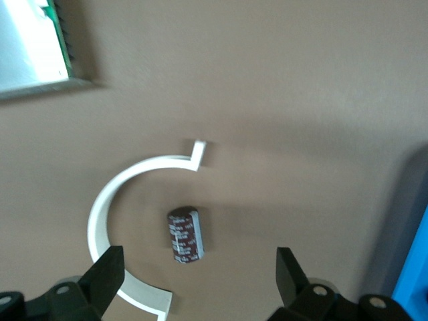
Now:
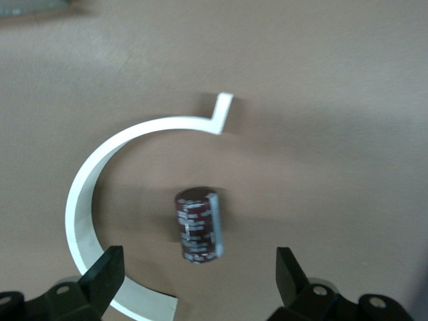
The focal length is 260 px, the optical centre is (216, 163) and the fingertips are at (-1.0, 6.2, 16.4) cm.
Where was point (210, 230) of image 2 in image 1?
[192, 238]
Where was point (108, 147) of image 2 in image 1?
[117, 180]
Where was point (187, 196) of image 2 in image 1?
[175, 214]
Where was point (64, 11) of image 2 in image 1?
[88, 86]
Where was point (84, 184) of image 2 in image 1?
[102, 206]
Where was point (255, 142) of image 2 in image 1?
[226, 172]
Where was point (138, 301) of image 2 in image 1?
[141, 294]
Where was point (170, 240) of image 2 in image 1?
[165, 246]
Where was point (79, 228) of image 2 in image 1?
[98, 239]
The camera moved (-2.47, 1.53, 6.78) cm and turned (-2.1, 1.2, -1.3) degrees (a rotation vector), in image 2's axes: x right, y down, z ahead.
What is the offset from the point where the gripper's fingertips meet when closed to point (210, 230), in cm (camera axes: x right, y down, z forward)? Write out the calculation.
Same point in image 1: (192, 238)
Lens distortion: small
With the camera's turn undone = (192, 238) rotated by (2.1, -1.2, 1.3) degrees = (185, 227)
Parallax in x = 185 − 210 = -25 px
Pixels from centre = 185 − 216 = -31 px
Depth = (focal length × move right − pixels from centre × move ahead) ÷ parallax = (260 × (-2.47) − (-31) × 6.78) ÷ (-25) = (-642.2 − (-210.18)) ÷ (-25) = -432.02 ÷ (-25) = 17.3 cm
Right of the camera = (x − centre x) × depth ÷ focal length = (210 − 216) × 17.3 ÷ 260 = -0.4 cm
Down from the camera = (y − centre y) × depth ÷ focal length = (230 − 163) × 17.3 ÷ 260 = 4.5 cm
Offset = (right, down, depth) − fingertips = (-0.4, 4.5, 17.3) − (-1.0, 6.2, 16.4) = (0.6, -1.7, 0.9) cm
Between the fingers? maybe
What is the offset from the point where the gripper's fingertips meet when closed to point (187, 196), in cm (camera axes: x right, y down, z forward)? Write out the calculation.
Same point in image 1: (175, 214)
Lens distortion: small
With the camera's turn undone = (175, 214) rotated by (2.1, -1.2, 1.3) degrees = (169, 203)
Parallax in x = 169 − 187 = -18 px
Pixels from centre = 169 − 216 = -47 px
Depth = (focal length × move right − pixels from centre × move ahead) ÷ parallax = (260 × (-2.47) − (-47) × 6.78) ÷ (-18) = (-642.2 − (-318.66)) ÷ (-18) = -323.54 ÷ (-18) = 18.0 cm
Right of the camera = (x − centre x) × depth ÷ focal length = (187 − 216) × 18.0 ÷ 260 = -2.0 cm
Down from the camera = (y − centre y) × depth ÷ focal length = (196 − 163) × 18.0 ÷ 260 = 2.3 cm
Offset = (right, down, depth) − fingertips = (-2.0, 2.3, 18.0) − (-1.0, 6.2, 16.4) = (-1.0, -3.9, 1.6) cm
Between the fingers? no
